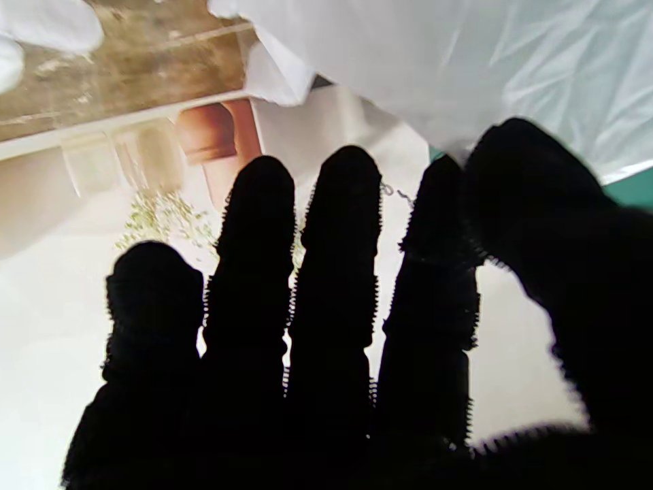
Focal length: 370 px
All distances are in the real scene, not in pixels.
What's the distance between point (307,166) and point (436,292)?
Around 43.3cm.
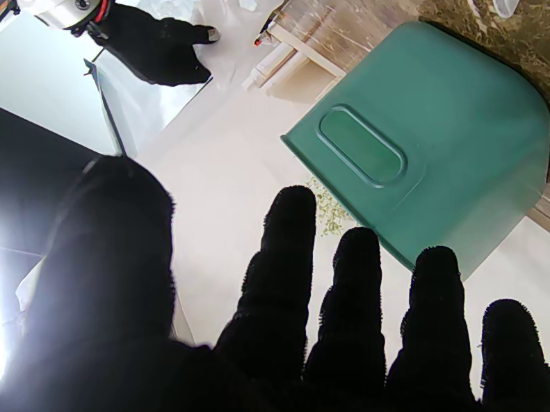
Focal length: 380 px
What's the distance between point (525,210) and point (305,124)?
Around 25.9cm.
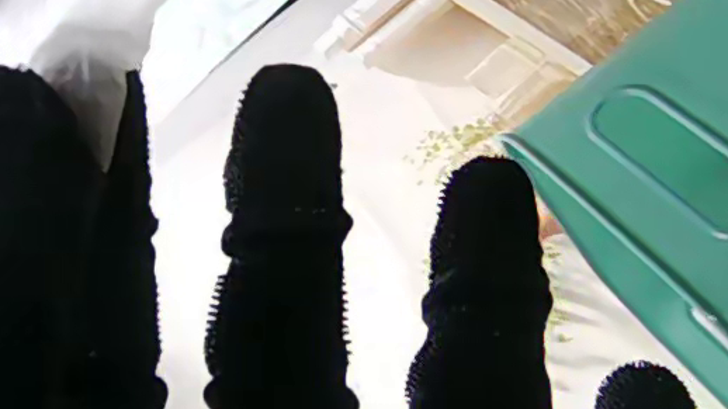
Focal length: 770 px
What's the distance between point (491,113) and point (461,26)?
Around 18.1cm.
